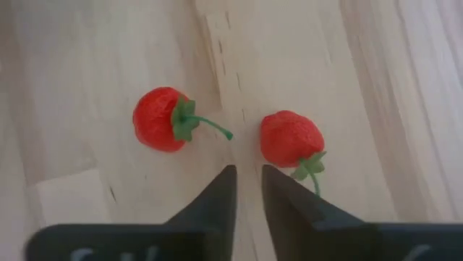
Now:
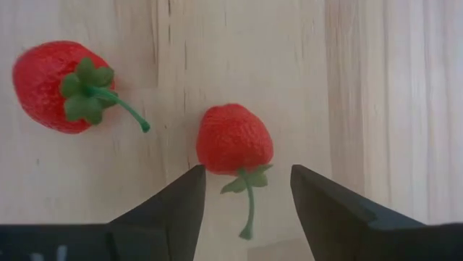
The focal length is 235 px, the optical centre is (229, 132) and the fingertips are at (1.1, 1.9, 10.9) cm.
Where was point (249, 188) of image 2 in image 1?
[312, 174]
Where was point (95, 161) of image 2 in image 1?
[185, 172]
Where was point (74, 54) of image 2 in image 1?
[170, 95]
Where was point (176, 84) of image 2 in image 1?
[236, 105]
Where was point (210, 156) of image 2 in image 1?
[274, 154]
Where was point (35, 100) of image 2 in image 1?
[152, 130]
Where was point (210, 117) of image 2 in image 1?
[268, 124]
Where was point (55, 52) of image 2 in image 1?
[159, 96]
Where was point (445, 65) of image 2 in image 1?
out of view
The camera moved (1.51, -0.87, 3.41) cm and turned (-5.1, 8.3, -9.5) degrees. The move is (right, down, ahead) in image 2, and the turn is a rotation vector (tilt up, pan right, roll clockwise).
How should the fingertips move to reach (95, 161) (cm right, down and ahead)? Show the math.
In image 1: (185, 172)
Lens distortion: small
With the camera's turn undone = (185, 172) rotated by (5.1, -8.3, 9.5) degrees = (145, 141)
Shift in x = 145 − 95 = 50 px
Pixels from centre = 145 − 229 = -84 px
Depth = (focal length × move right − pixels from centre × move ahead) / shift = (235 × 1.51 − (-84) × 3.41) / 50 = (354.85 − (-286.44)) / 50 = 641.29 / 50 = 12.8 cm
Right of the camera = (x − centre x) × depth / focal length = (95 − 229) × 12.8 / 235 = -7.3 cm
Down from the camera = (y − centre y) × depth / focal length = (161 − 132) × 12.8 / 235 = 1.6 cm
Offset = (right, down, depth) − fingertips = (-7.3, 1.6, 12.8) − (1.1, 1.9, 10.9) = (-8.4, -0.3, 1.9) cm
Between the fingers? no
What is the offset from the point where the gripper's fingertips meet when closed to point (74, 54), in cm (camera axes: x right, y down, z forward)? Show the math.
In image 1: (170, 95)
Lens distortion: small
With the camera's turn undone = (170, 95) rotated by (5.1, -8.3, 9.5) degrees = (140, 58)
Shift in x = 140 − 74 = 66 px
Pixels from centre = 140 − 229 = -89 px
Depth = (focal length × move right − pixels from centre × move ahead) / shift = (235 × 1.51 − (-89) × 3.41) / 66 = (354.85 − (-303.49)) / 66 = 658.34 / 66 = 10.0 cm
Right of the camera = (x − centre x) × depth / focal length = (74 − 229) × 10.0 / 235 = -6.6 cm
Down from the camera = (y − centre y) × depth / focal length = (54 − 132) × 10.0 / 235 = -3.3 cm
Offset = (right, down, depth) − fingertips = (-6.6, -3.3, 10.0) − (1.1, 1.9, 10.9) = (-7.7, -5.2, -0.9) cm
Between the fingers? no
